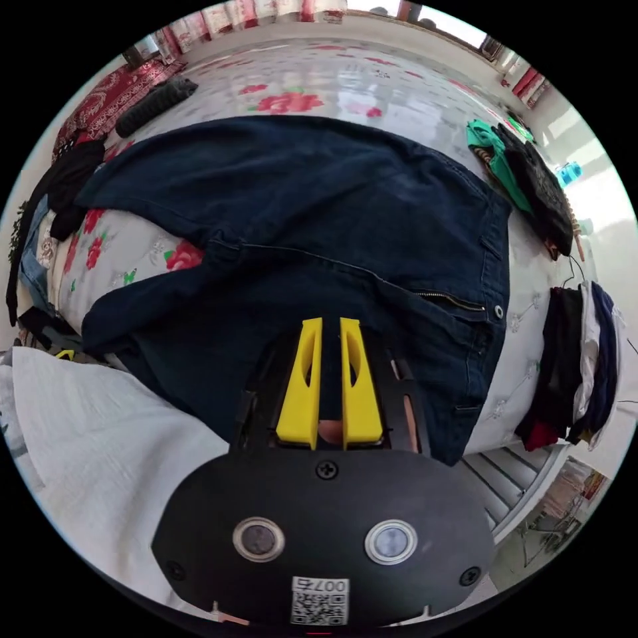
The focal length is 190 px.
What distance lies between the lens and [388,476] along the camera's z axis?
41 millimetres

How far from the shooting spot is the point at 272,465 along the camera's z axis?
4.5 cm

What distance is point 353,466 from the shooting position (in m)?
0.044

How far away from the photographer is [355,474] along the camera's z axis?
0.042 metres

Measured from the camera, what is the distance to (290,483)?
41 millimetres

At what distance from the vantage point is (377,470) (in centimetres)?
4.3

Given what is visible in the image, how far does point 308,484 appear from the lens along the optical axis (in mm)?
41

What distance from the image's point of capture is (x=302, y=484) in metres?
0.041
